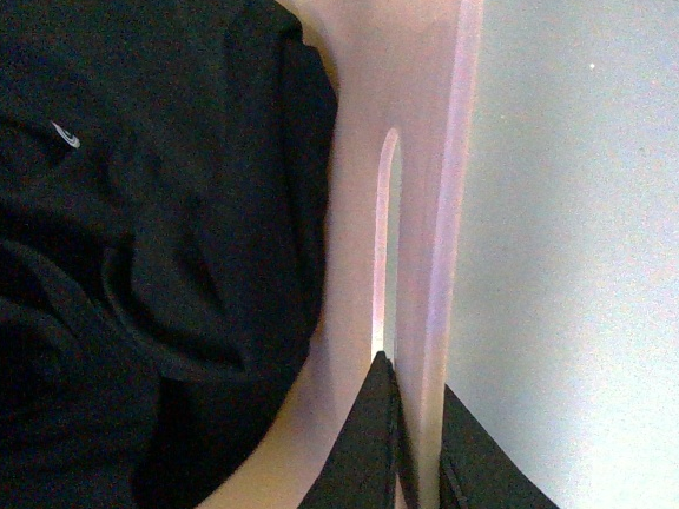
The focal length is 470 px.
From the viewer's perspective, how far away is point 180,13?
0.20m

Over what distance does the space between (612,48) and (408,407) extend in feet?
1.20

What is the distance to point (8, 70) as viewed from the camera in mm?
209

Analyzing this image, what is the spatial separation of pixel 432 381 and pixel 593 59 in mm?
355

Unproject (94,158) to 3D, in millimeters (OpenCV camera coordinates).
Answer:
(-115, -45, 222)

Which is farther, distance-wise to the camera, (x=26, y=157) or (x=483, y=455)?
(x=26, y=157)

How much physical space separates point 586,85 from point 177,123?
29.4 centimetres

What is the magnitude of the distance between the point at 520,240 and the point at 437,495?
0.978 ft

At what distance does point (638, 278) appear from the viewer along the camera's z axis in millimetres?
356

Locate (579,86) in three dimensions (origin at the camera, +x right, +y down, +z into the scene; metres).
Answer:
(0.176, -0.123, 0.340)

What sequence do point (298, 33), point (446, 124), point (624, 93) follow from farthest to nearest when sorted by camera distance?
point (624, 93) → point (298, 33) → point (446, 124)

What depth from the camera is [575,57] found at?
1.108 ft

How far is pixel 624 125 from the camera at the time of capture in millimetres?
346

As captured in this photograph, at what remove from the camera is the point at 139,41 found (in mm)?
201

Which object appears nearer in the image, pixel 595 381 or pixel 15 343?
pixel 15 343

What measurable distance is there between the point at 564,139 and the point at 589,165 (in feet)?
0.09

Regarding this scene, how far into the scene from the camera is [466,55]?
0.207ft

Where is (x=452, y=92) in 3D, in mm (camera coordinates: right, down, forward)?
(15, -22, 64)

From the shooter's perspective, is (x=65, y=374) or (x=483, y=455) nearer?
(x=483, y=455)

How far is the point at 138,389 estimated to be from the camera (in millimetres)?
228

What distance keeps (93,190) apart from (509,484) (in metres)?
0.22

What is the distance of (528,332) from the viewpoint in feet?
1.14

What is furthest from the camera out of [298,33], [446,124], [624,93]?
[624,93]
